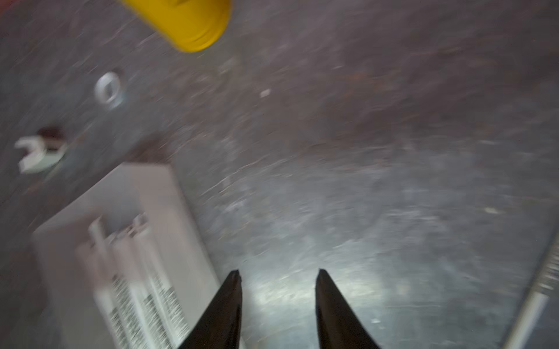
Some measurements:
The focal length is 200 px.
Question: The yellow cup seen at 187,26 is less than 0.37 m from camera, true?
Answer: Yes

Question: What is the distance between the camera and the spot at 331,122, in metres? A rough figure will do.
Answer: 0.21

